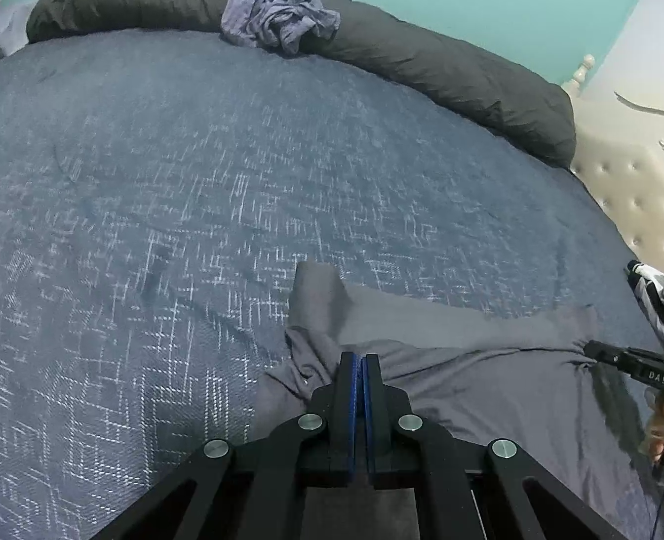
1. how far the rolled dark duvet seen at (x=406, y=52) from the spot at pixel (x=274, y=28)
32.8 cm
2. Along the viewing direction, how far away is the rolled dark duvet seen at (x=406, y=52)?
59.2 cm
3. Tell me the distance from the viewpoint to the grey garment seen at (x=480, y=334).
18.7 cm
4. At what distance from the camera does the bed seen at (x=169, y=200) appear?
17.1 cm
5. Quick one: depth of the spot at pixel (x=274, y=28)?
46.6 cm
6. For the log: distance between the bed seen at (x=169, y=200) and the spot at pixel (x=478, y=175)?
44.5 cm
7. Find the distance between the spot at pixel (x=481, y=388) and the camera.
16.1 cm
